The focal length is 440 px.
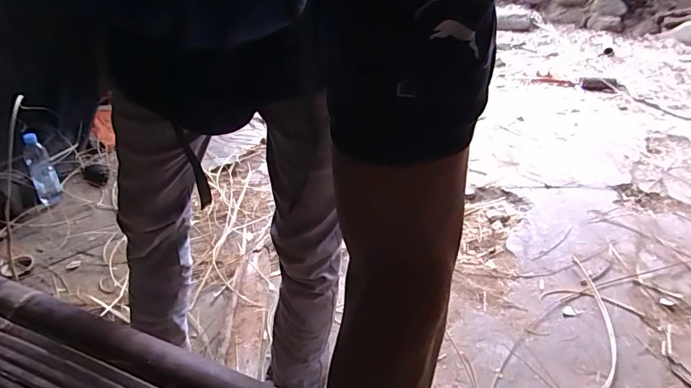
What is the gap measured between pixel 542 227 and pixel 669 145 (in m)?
0.934

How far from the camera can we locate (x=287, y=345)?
2.455 ft

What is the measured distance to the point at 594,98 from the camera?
7.657ft

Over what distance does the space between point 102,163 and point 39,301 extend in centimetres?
100.4

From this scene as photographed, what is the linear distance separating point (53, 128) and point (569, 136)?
2.060 metres

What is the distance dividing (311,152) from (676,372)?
39.82 inches

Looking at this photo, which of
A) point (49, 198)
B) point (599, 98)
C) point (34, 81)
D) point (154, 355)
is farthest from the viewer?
point (599, 98)

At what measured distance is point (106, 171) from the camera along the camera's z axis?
151.0 cm

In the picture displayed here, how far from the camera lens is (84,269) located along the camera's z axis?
115.3 centimetres

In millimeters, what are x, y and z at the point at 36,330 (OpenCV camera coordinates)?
(-450, 198, 625)

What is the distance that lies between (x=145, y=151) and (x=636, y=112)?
7.802 ft

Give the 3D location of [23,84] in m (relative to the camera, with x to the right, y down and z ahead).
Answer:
(-1.170, -0.399, 1.524)

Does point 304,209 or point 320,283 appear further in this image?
point 320,283

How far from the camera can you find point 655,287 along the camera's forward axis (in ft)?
3.958

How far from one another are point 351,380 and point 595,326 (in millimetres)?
1036

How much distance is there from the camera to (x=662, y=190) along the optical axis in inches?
62.97

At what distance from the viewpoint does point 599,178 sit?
1.700 meters

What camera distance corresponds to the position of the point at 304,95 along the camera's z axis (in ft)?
1.614

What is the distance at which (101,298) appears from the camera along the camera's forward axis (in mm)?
1087

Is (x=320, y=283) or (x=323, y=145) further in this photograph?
(x=320, y=283)

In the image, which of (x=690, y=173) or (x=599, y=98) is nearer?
(x=690, y=173)

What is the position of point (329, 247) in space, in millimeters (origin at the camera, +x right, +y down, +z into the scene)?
(-25, 78, 642)

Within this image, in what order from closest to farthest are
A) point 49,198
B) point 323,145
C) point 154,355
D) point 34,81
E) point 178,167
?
point 323,145 < point 154,355 < point 178,167 < point 49,198 < point 34,81
